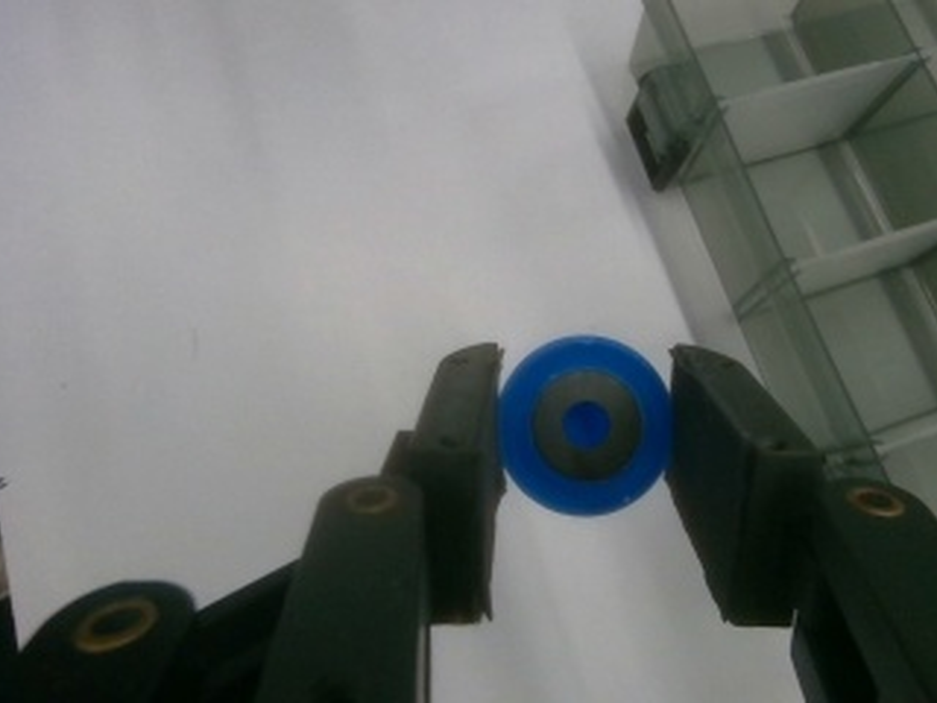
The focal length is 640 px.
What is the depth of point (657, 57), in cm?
18.6
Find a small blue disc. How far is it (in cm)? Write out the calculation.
Location: (572, 382)
Endpoints: (585, 338), (585, 514)
Span in pixels = 514 − 338 = 176 px
Physical span ≈ 2.4 cm
Distance = focal length × physical span ÷ span in pixels = 640 × 2.4 ÷ 176 = 8.7 cm
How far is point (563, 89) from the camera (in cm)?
21.3
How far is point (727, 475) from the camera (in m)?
0.073
